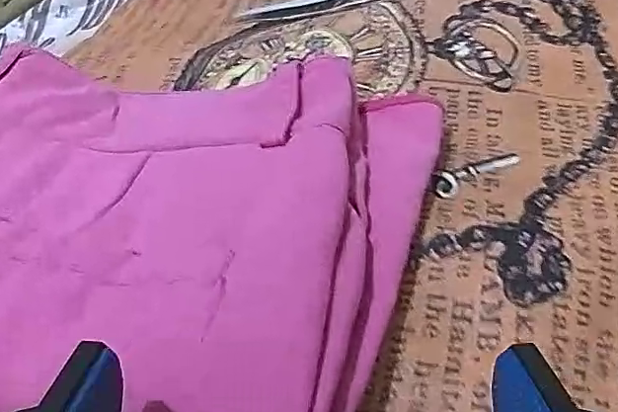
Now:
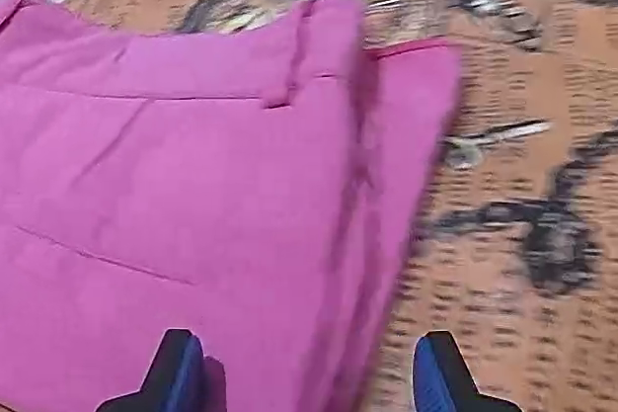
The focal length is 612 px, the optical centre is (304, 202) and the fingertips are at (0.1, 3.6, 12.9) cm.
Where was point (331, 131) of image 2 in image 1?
[328, 173]
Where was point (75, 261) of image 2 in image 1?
[86, 296]
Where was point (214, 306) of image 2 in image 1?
[221, 325]
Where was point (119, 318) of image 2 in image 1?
[131, 344]
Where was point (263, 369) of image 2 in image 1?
[281, 375]
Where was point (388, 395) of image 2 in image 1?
[391, 393]
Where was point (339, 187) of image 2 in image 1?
[334, 220]
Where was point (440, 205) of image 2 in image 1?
[426, 230]
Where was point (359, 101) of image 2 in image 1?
[351, 147]
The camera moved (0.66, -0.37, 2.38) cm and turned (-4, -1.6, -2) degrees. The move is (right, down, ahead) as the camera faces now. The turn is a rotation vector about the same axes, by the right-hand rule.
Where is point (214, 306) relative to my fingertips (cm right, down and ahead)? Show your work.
Same point in image 1: (221, 325)
Lens distortion: small
Corrected for the turn = (221, 325) rotated by (4, 1.6, 2) degrees = (236, 278)
Disparity in y = 278 − 306 = -28 px
Pixels from centre = 278 − 202 = 76 px
Depth = (focal length × move down − pixels from centre × move ahead) ÷ disparity = (612 × (-0.37) − 76 × 2.38) ÷ (-28) = (-226.44 − 180.88) ÷ (-28) = -407.32 ÷ (-28) = 14.5 cm
Right of the camera = (x − centre x) × depth ÷ focal length = (214 − 304) × 14.5 ÷ 612 = -2.1 cm
Down from the camera = (y − centre y) × depth ÷ focal length = (306 − 202) × 14.5 ÷ 612 = 2.5 cm
Offset = (right, down, depth) − fingertips = (-2.1, 2.5, 14.5) − (0.1, 3.6, 12.9) = (-2.2, -1.1, 1.6) cm
If I closed now, would that point be between the fingertips? no
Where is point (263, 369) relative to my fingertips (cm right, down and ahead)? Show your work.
Same point in image 1: (281, 375)
Lens distortion: small
Corrected for the turn = (281, 375) rotated by (4, 1.6, 2) degrees = (293, 329)
Disparity in y = 329 − 369 = -40 px
Pixels from centre = 329 − 202 = 127 px
Depth = (focal length × move down − pixels from centre × move ahead) ÷ disparity = (612 × (-0.37) − 127 × 2.38) ÷ (-40) = (-226.44 − 302.26) ÷ (-40) = -528.7 ÷ (-40) = 13.2 cm
Right of the camera = (x − centre x) × depth ÷ focal length = (263 − 304) × 13.2 ÷ 612 = -0.9 cm
Down from the camera = (y − centre y) × depth ÷ focal length = (369 − 202) × 13.2 ÷ 612 = 3.6 cm
Offset = (right, down, depth) − fingertips = (-0.9, 3.6, 13.2) − (0.1, 3.6, 12.9) = (-1.0, 0.0, 0.3) cm
If I closed now, would that point be between the fingertips? yes
